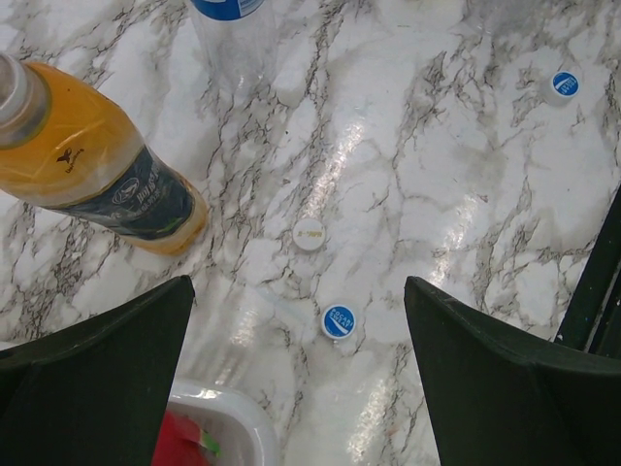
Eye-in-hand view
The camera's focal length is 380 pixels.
Q1. Which direction, left or right from the camera's perspective, does the white cap located at 309,232 travel if someone pushes it directly toward the blue label located at 566,83?
A: left
B: right
A1. B

Q2. If the arm must approach the blue label located at 566,83 from the side without crossing over the white cap located at 309,232 in the image, should it come from the right or left?
A: left
B: right
A2. B

Q3. With a gradient filter shading the lower part of the frame, which of the blue label located at 566,83 or the white cap located at 309,232 receives heavier shading?
A: the white cap
B: the blue label
A3. A

